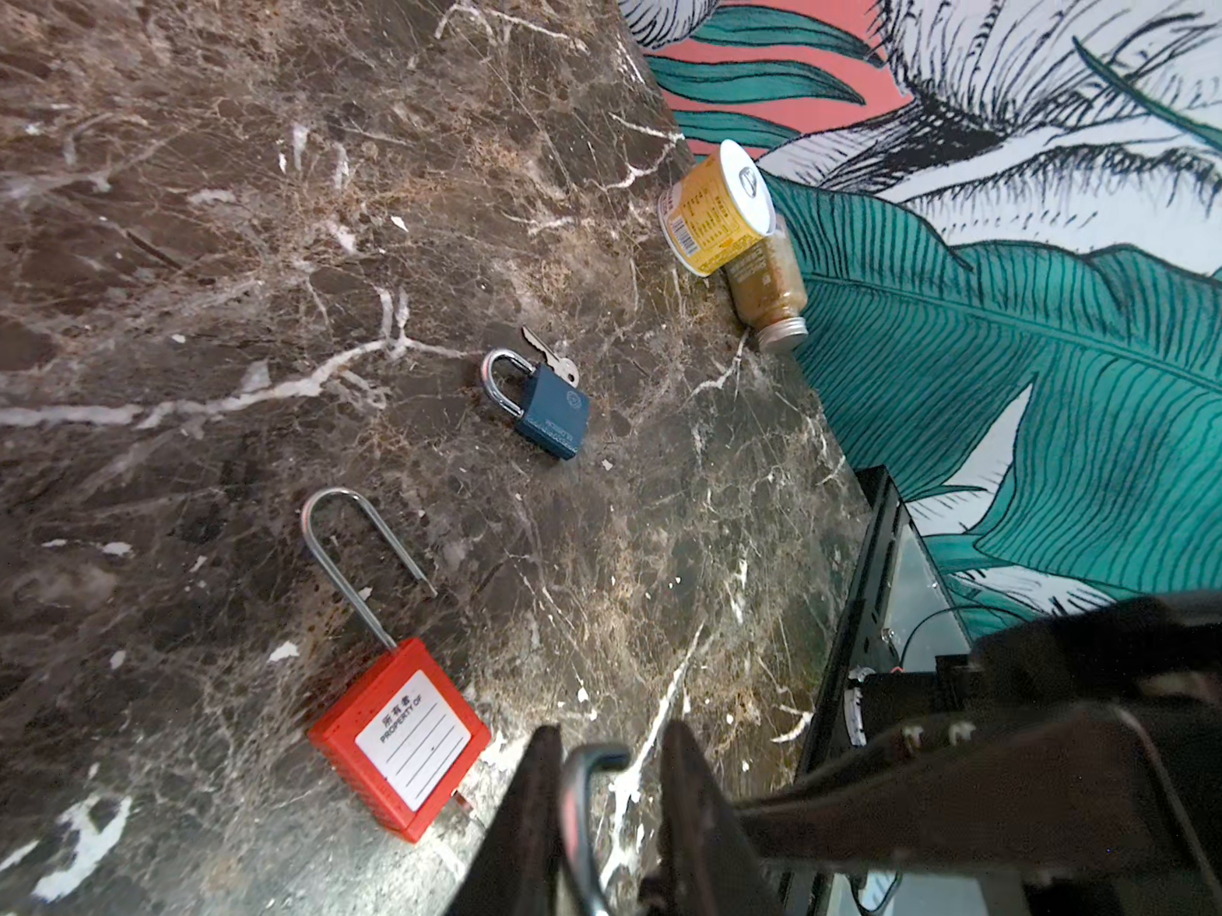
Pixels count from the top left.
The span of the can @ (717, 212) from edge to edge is 9.1 cm.
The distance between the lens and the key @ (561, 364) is 30.0 cm.
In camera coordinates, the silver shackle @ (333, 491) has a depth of 19.3 cm.
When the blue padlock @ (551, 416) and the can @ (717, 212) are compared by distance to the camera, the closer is the blue padlock.
